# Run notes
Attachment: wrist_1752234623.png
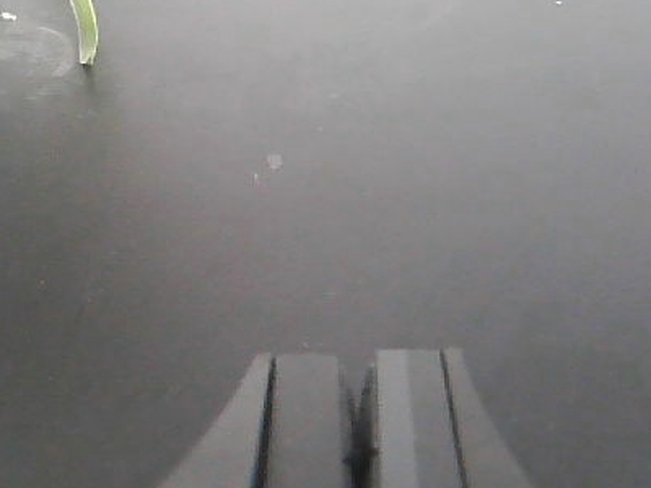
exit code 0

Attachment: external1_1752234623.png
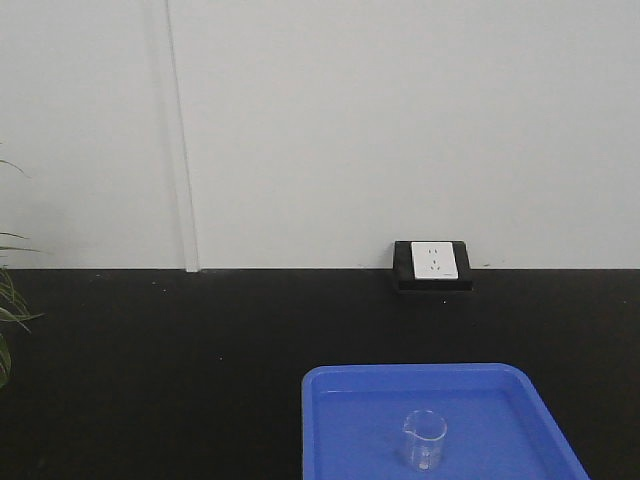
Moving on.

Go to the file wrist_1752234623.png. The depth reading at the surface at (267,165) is 41.0 cm.
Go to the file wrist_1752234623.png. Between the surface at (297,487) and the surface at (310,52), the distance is 44.6 cm.
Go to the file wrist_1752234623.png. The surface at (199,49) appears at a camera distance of 52.6 cm.
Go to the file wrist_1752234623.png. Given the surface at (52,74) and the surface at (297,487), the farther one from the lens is the surface at (52,74).
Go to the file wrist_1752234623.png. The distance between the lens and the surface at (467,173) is 39.4 cm.
